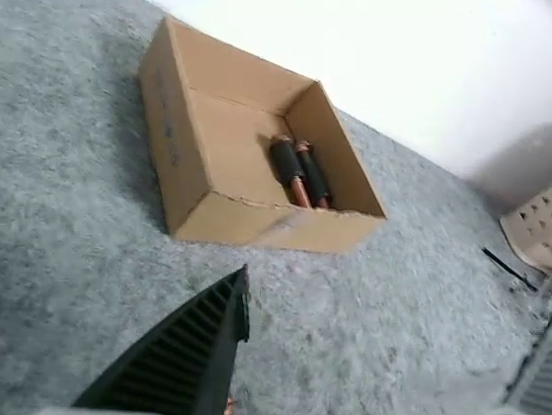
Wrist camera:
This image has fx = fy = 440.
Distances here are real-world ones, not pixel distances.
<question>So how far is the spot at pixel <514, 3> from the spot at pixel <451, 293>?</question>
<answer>Around 28.8 centimetres.</answer>
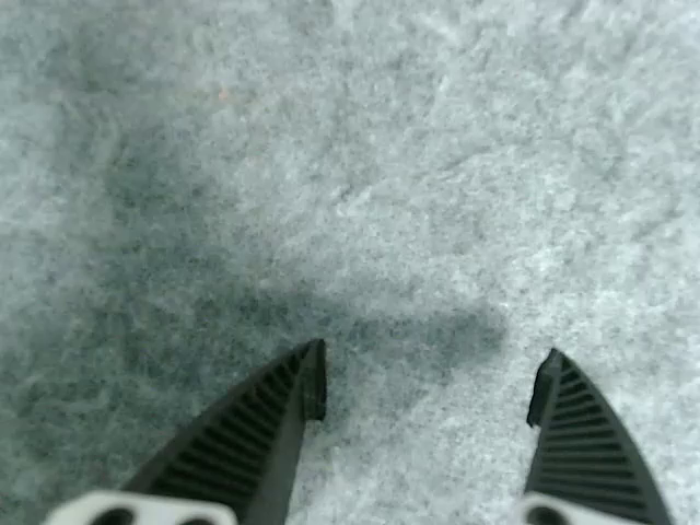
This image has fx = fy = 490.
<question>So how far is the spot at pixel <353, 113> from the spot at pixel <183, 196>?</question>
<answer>Around 5.4 centimetres.</answer>
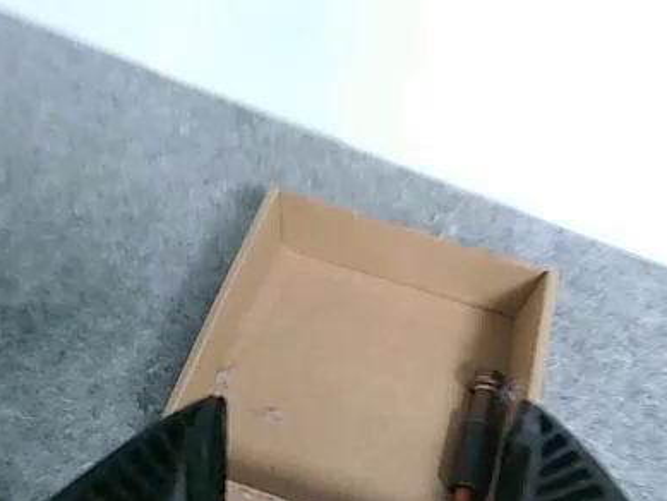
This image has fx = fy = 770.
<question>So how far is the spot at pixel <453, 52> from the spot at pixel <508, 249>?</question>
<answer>Around 11.7 centimetres.</answer>
